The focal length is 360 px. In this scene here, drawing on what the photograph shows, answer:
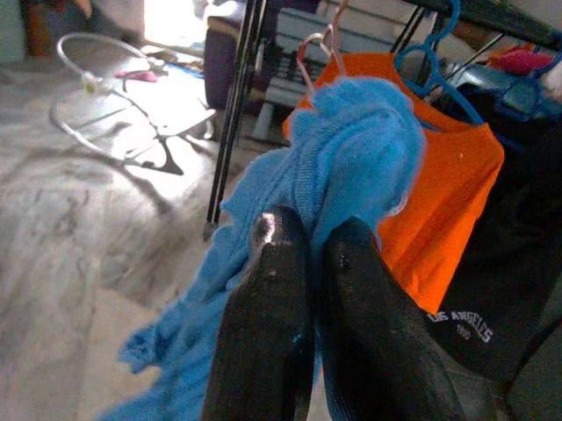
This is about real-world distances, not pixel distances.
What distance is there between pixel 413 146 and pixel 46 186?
1.26 metres

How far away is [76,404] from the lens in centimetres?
69.4

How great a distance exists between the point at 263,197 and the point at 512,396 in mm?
1125

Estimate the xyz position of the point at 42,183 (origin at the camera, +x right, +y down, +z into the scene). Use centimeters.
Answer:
(-74.9, -8.2, 110.2)

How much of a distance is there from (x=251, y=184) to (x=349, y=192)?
50 millimetres

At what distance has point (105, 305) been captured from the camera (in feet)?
2.83

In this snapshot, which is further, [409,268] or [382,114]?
[409,268]

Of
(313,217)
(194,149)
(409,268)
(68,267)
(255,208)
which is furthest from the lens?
(194,149)

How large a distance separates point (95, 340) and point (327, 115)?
88.2cm

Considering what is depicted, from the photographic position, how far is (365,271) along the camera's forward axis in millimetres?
67

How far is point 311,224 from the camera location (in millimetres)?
85

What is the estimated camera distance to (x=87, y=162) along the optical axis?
1.24 m

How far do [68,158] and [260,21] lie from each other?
0.80 metres

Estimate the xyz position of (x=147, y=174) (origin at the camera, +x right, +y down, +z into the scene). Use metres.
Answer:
(-0.490, -0.130, 1.287)

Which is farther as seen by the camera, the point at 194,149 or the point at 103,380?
the point at 194,149

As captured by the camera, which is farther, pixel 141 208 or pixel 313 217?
pixel 141 208

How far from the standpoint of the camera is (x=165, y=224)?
44.16 inches

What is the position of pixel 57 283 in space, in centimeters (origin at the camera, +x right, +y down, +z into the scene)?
(-55.2, 18.0, 86.7)

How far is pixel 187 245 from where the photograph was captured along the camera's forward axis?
1.08 m

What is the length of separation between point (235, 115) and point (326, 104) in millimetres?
972

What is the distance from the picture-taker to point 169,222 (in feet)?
3.71

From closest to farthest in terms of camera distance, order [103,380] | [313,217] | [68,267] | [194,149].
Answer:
[313,217] < [103,380] < [68,267] < [194,149]

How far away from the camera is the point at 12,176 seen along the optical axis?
3.570 feet
